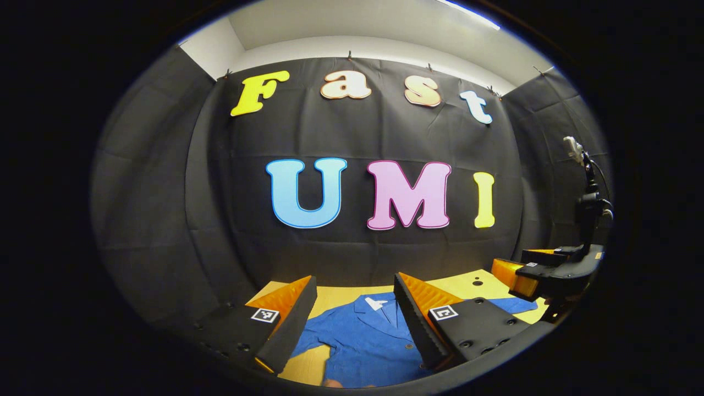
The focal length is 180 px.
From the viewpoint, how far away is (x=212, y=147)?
0.811ft

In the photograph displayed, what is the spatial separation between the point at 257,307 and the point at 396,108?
38.4 cm

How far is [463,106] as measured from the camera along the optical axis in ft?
1.051

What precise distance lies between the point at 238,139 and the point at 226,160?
47 millimetres

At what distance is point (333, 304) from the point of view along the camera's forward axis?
0.819ft

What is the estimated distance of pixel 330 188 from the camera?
0.276 m

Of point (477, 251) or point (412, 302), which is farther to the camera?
point (477, 251)

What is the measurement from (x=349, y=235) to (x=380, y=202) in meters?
0.079

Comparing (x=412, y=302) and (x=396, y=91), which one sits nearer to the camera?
(x=412, y=302)

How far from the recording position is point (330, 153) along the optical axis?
277 mm

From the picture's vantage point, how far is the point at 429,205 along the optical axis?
0.963 ft

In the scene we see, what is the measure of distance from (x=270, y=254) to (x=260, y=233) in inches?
1.80

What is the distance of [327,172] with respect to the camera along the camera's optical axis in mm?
276

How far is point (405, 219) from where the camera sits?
11.38 inches

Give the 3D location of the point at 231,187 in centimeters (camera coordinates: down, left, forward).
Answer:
(-2.8, 20.8, 25.6)

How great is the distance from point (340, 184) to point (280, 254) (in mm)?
173

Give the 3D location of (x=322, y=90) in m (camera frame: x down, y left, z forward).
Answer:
(-0.246, 0.056, 0.277)

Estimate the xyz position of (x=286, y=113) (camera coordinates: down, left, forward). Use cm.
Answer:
(-18.2, 11.6, 26.8)

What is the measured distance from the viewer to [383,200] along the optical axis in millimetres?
285

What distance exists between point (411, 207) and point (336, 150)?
0.548ft
